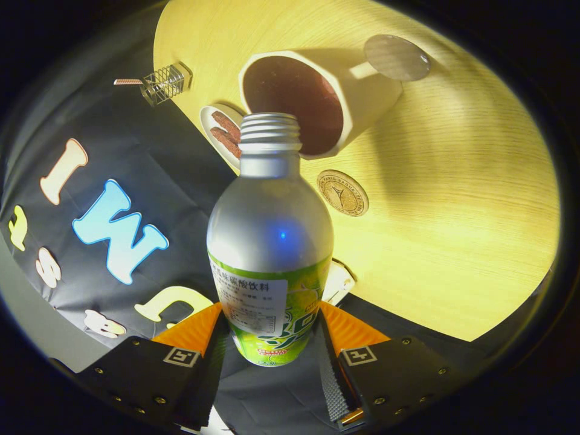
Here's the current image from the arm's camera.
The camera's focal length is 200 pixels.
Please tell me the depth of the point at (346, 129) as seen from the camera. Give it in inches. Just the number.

3.7

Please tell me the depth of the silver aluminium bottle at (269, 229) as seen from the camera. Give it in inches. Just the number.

2.9

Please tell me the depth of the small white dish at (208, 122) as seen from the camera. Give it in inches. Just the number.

15.4

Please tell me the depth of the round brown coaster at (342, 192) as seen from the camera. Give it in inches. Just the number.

12.0

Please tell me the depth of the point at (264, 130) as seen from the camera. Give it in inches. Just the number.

3.0

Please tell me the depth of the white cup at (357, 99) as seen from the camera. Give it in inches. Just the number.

3.2

